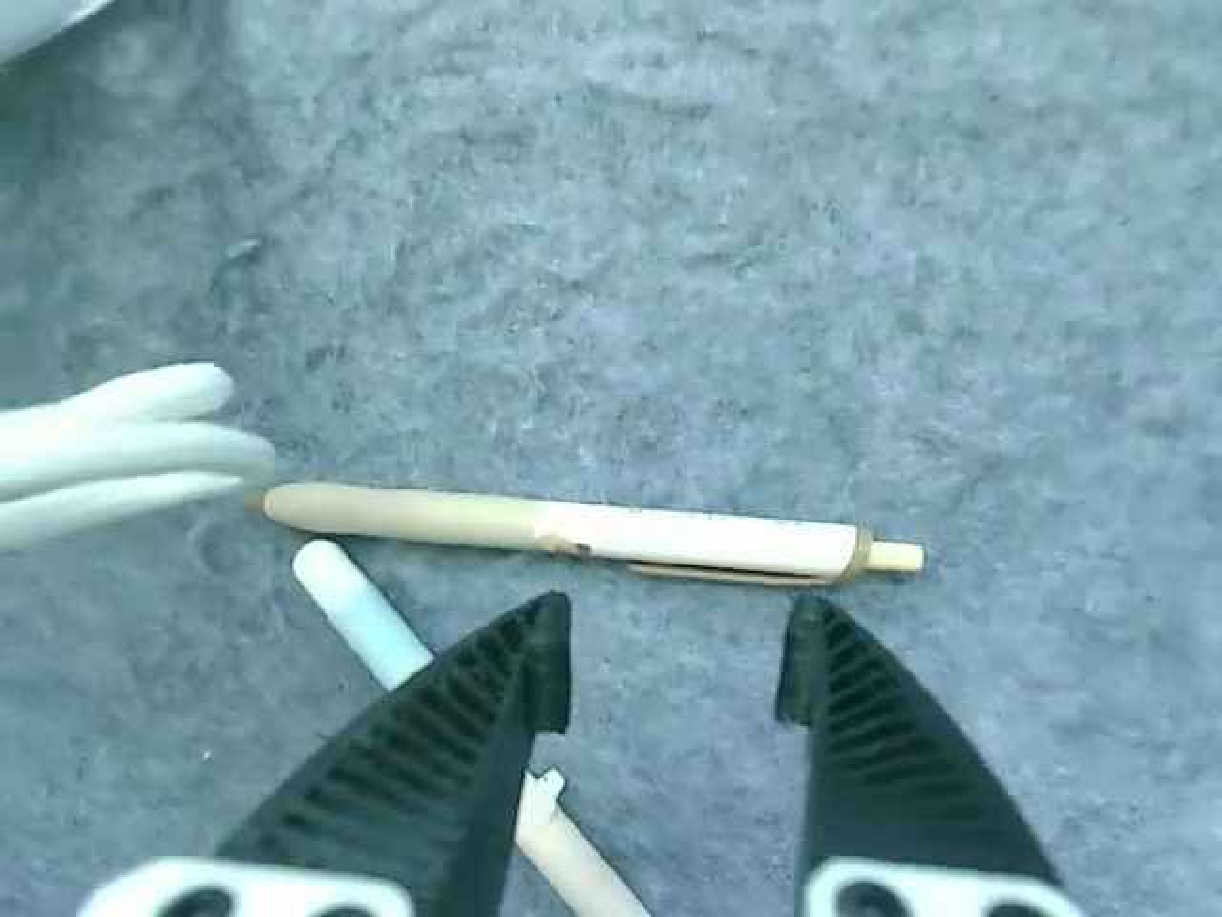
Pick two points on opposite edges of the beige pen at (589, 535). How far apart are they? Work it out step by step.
Actual size ≈ 14.2 cm
Edge pixels: (263, 508), (924, 563)
Size in the image = √((924 − 263)² + (563 − 508)²) = 663 px
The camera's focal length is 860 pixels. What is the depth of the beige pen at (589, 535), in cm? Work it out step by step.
Depth = focal length × actual size ÷ size in the image = 860 × 14.2 ÷ 663 = 18.4 cm
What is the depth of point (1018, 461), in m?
0.167
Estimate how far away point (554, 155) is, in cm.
17.4
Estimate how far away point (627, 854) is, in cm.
19.7
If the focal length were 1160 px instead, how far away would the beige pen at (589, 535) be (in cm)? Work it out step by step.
Depth = focal length × actual size ÷ size in the image = 1160 × 14.2 ÷ 663 = 24.8 cm
